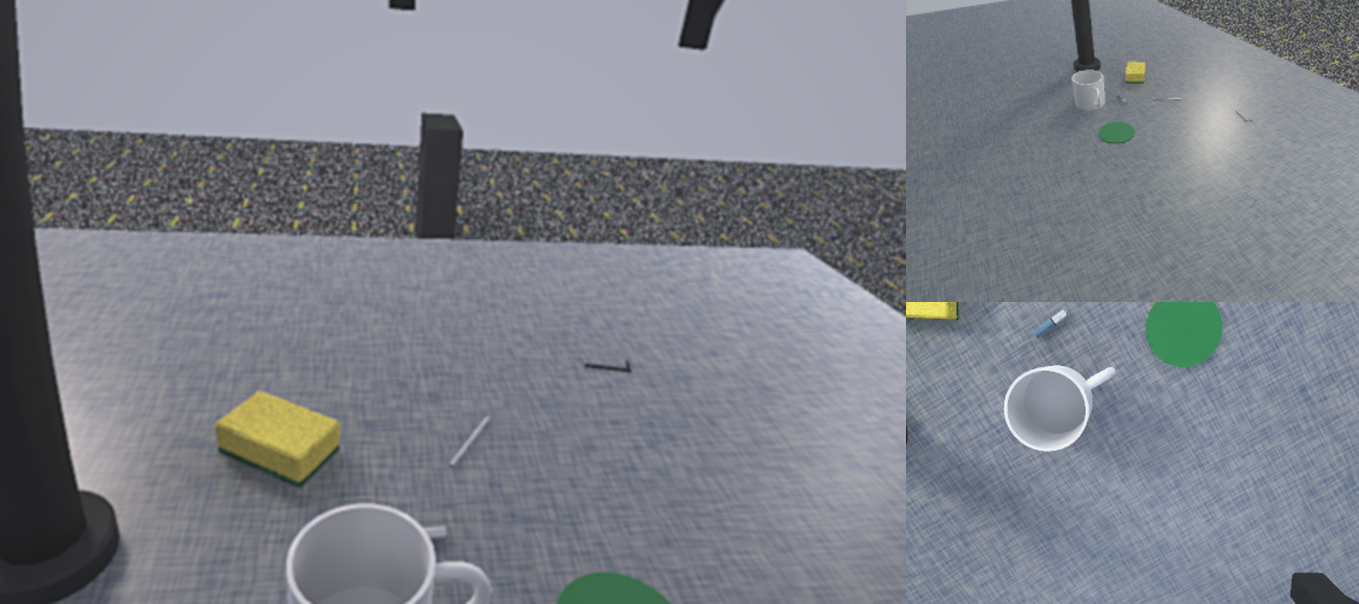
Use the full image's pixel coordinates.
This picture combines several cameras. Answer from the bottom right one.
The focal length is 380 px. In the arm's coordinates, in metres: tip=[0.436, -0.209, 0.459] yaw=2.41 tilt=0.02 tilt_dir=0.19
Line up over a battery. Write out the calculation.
Battery: at (1050, 324)
Spot straight below the gripper: (1110, 401)
Error right in the image: about -0.071 m
Error up in the image: about 0.087 m
Image right, in the arm's axes = (cos(yaw), sin(yaw)) = (cos(2.41), sin(2.41)) = (-0.744, 0.668)
Image up, in the arm's axes = (-sin(yaw), cos(yaw)) = (-0.668, -0.744)
Move = error right * image right + error up * image up = -0.071 * (-0.744, 0.668) + 0.087 * (-0.668, -0.744) = (-0.005, -0.112) m
New position = tip + move = (0.436, -0.209) + (-0.005, -0.112) = (0.431, -0.321) m
Distance to move = sqrt((-0.005)^2 + (-0.112)^2) = 0.112 m
Lined up before moving (within 0.02 m)? 0.112 >= 0.02, so no
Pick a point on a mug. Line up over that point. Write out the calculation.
Mug: at (1050, 406)
Spot straight below the gripper: (1110, 401)
Error right in the image: about -0.071 m
Error up in the image: about -0.009 m
Image right, in the arm's axes = (cos(yaw), sin(yaw)) = (cos(2.41), sin(2.41)) = (-0.744, 0.668)
Image up, in the arm's axes = (-sin(yaw), cos(yaw)) = (-0.668, -0.744)
Move = error right * image right + error up * image up = -0.071 * (-0.744, 0.668) + (-0.009) * (-0.668, -0.744) = (0.059, -0.041) m
New position = tip + move = (0.436, -0.209) + (0.059, -0.041) = (0.495, -0.250) m
Distance to move = sqrt(0.059^2 + (-0.041)^2) = 0.072 m
Lined up before moving (within 0.02 m)? 0.072 >= 0.02, so no
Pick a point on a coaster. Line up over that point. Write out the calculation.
Coaster: at (1184, 327)
Spot straight below the gripper: (1110, 401)
Error right in the image: about 0.083 m
Error up in the image: about 0.089 m
Image right, in the arm's axes = (cos(yaw), sin(yaw)) = (cos(2.41), sin(2.41)) = (-0.744, 0.668)
Image up, in the arm's axes = (-sin(yaw), cos(yaw)) = (-0.668, -0.744)
Move = error right * image right + error up * image up = 0.083 * (-0.744, 0.668) + 0.089 * (-0.668, -0.744) = (-0.121, -0.011) m
New position = tip + move = (0.436, -0.209) + (-0.121, -0.011) = (0.315, -0.220) m
Distance to move = sqrt((-0.121)^2 + (-0.011)^2) = 0.121 m
Lined up before moving (within 0.02 m)? 0.121 >= 0.02, so no
